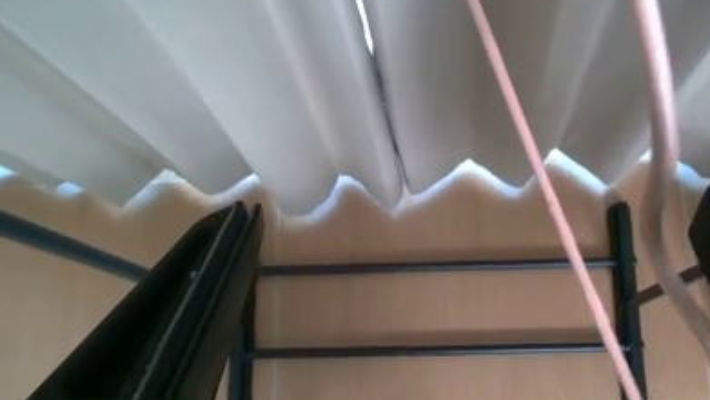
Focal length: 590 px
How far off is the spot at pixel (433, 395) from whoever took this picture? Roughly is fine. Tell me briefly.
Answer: Depth: 1108 mm.
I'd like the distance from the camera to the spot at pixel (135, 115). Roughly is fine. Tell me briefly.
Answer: Approximately 914 mm.
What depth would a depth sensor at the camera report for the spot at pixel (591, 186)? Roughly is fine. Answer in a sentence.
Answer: Its depth is about 1184 mm.
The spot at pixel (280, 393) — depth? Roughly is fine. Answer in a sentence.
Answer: The depth is 1155 mm.
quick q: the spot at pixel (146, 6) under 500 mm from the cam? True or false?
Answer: false
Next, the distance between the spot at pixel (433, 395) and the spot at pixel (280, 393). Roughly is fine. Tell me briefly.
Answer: Just about 297 mm.
